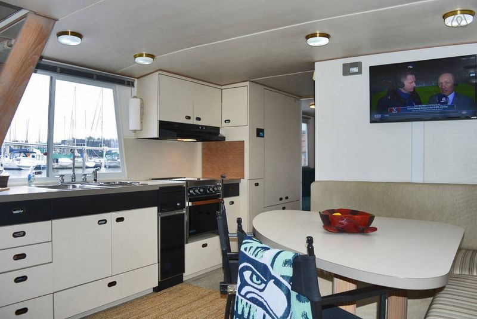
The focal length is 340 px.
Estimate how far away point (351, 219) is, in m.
1.825
